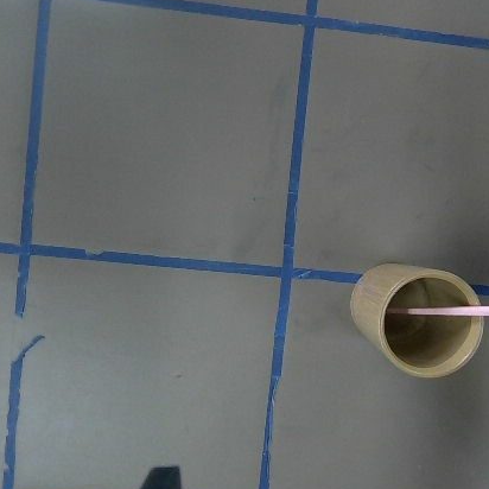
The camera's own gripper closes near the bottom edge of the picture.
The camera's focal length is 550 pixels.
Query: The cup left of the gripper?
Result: no
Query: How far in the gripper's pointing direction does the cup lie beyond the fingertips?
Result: approx. 31.7 cm
